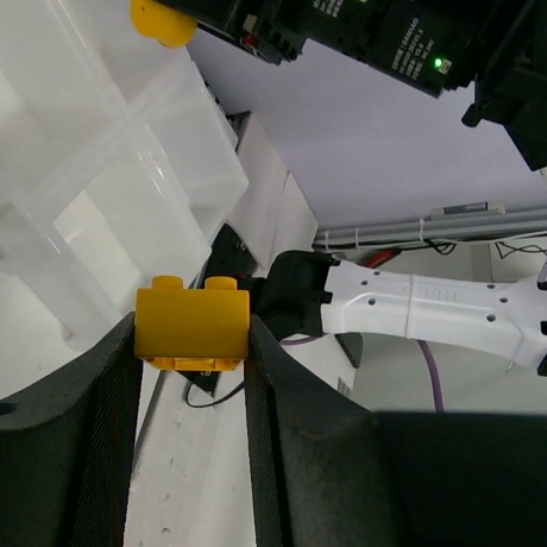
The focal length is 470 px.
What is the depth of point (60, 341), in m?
0.383
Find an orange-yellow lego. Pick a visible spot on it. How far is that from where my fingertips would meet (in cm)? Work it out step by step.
Where the fingertips would meet: pixel (194, 319), depth ≈ 14.9 cm
Orange-yellow lego: pixel (192, 322), depth ≈ 12.1 cm
Forward = object depth - fingertip depth = 12.1 - 14.9 = -2.8 cm
Right of the fingertips ≈ 0.1 cm
Down from the fingertips ≈ -0.3 cm
Total distance = √(forward² + right² + down²) = √((-2.8)² + 0.1² + (-0.3)²) = 2.8 cm
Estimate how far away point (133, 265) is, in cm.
45.7
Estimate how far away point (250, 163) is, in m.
0.661
